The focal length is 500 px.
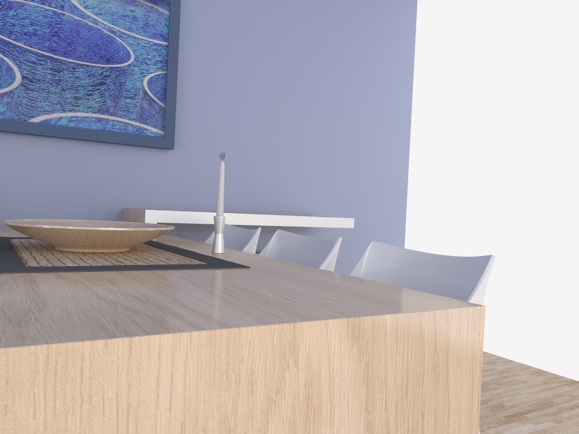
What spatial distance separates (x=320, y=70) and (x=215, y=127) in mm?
909

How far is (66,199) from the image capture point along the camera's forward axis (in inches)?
106

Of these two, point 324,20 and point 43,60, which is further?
point 324,20

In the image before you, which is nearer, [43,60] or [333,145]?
[43,60]

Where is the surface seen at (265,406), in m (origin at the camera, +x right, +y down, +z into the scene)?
(-0.03, 0.26, 0.68)

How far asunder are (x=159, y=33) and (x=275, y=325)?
8.45ft

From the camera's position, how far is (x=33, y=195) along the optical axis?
103 inches

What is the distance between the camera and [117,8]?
2.73 meters

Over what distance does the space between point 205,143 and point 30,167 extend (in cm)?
98

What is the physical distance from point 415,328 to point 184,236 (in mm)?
2376

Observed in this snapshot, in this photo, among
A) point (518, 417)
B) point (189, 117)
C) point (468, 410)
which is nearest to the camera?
point (468, 410)

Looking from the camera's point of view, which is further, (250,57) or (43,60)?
(250,57)

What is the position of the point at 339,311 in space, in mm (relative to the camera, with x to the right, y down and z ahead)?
(80, 150, 799)

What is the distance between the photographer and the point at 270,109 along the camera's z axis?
332cm

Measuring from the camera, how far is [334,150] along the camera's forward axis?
3.59 meters

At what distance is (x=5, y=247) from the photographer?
4.92ft

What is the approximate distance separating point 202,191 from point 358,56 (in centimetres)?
158

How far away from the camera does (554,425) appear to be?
7.09ft

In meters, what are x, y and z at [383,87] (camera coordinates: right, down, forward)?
(0.71, -0.98, 3.80)

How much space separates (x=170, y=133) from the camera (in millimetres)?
2902

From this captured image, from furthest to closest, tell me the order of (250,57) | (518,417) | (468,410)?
(250,57) → (518,417) → (468,410)

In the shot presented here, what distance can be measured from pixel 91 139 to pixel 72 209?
15.5 inches

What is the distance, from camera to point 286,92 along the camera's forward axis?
337 centimetres
